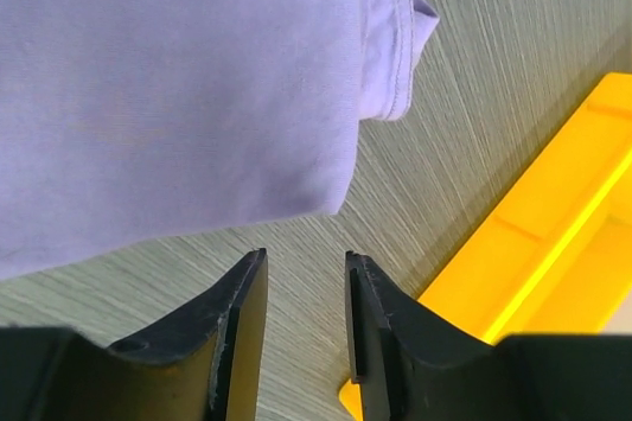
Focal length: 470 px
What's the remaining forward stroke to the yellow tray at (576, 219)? 0.110 metres ahead.
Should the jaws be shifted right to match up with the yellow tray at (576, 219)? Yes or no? Yes.
